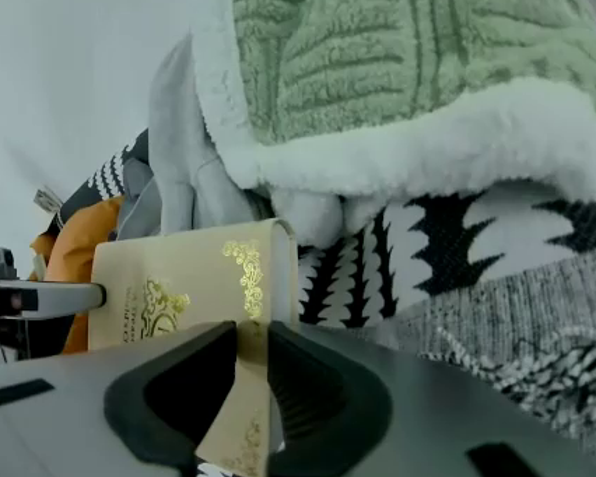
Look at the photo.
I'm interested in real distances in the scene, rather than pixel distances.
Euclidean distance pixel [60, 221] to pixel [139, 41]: 86 cm
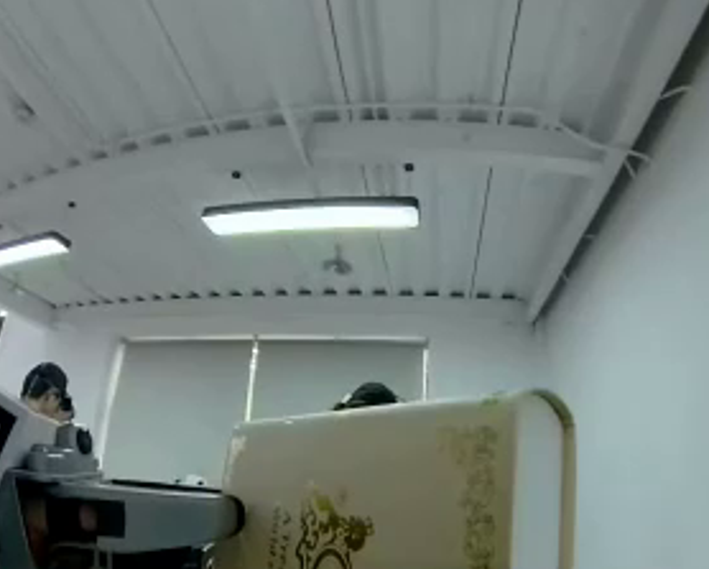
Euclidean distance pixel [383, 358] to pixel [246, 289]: 146 cm
